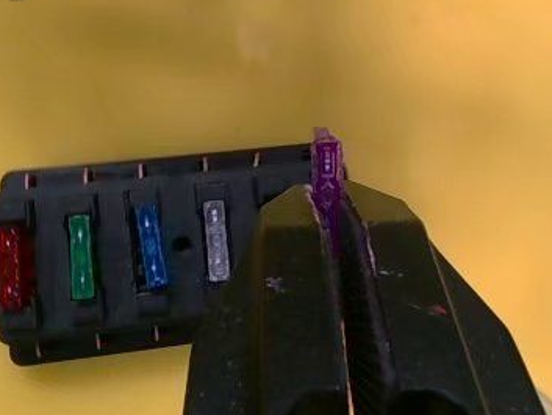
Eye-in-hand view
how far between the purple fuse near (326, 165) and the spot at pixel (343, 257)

1.4 centimeters.

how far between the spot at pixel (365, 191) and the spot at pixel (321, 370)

3.5 centimeters.

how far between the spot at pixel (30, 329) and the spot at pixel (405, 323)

10.7 centimeters.

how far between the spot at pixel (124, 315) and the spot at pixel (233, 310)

8.6 centimeters.

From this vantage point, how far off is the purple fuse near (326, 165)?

8.8 centimeters.

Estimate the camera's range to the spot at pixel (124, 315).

14.7 centimeters.

